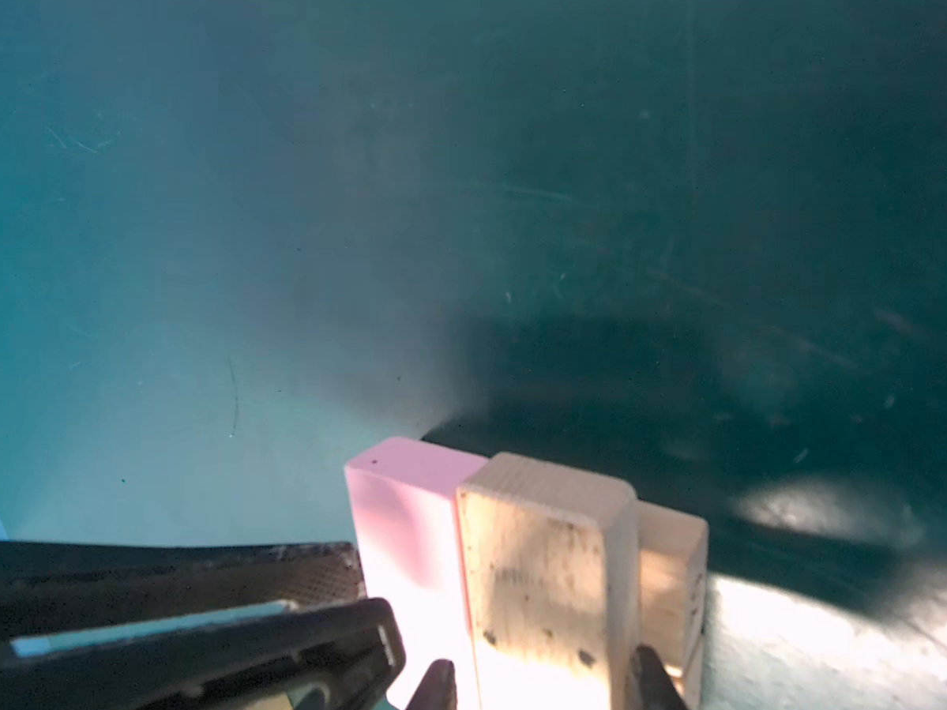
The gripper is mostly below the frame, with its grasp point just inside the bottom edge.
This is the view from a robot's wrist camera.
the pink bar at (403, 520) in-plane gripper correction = Left 2.2 centimetres, up 1.9 centimetres
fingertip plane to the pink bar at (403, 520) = 2.0 centimetres
